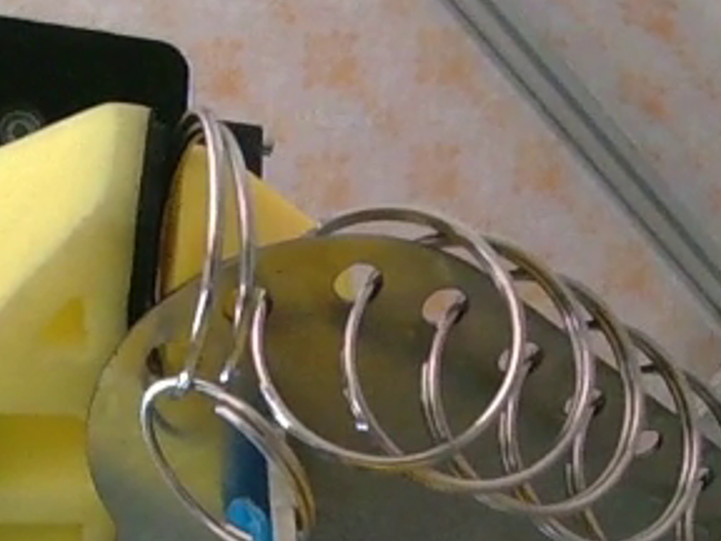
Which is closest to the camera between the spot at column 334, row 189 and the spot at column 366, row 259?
Of the spot at column 334, row 189 and the spot at column 366, row 259, the one in front from the camera's view is the spot at column 366, row 259.

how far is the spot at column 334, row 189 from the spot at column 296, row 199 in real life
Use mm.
The real-world distance between the spot at column 296, row 199 and the spot at column 334, row 189 is approximately 32 mm.

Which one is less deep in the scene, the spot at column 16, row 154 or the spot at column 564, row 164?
Looking at the spot at column 16, row 154 and the spot at column 564, row 164, what sits nearer the lens is the spot at column 16, row 154.

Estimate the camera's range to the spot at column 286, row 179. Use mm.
The distance from the camera to the spot at column 286, row 179 is 779 mm.

